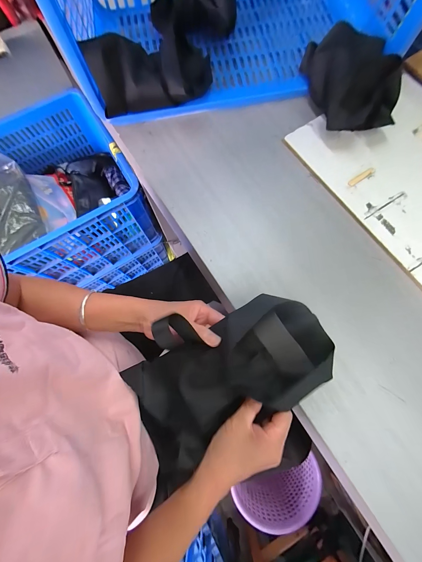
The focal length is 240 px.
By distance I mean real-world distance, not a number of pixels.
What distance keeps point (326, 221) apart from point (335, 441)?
1.152ft

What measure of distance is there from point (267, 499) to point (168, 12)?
130.4 centimetres

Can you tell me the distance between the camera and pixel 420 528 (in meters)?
0.323

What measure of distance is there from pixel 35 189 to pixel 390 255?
96.9 cm

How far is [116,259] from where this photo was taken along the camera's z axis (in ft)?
2.814

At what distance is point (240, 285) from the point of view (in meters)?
0.405

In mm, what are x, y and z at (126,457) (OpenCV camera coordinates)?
(-103, 217, 289)

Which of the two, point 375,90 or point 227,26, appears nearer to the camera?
point 375,90

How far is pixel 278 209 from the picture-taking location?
1.425 ft

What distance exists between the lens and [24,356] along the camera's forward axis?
0.215 m

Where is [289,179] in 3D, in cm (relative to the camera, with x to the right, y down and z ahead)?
(15.0, -19.3, 44.7)

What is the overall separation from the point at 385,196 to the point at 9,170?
989 millimetres

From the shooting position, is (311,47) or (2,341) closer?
(2,341)

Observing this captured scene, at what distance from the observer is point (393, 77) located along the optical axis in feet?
1.336

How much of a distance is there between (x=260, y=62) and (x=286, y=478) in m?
1.171

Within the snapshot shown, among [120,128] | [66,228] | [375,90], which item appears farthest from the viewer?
[66,228]

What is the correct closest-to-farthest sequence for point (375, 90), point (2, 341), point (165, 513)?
point (2, 341) → point (165, 513) → point (375, 90)

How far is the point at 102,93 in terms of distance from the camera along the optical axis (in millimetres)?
423

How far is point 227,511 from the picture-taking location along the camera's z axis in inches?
36.80

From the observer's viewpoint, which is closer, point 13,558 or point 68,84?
point 13,558

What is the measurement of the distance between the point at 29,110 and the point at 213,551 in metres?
1.370

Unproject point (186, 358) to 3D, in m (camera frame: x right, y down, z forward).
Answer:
(-0.035, 0.110, 0.334)

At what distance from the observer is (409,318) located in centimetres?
38.5
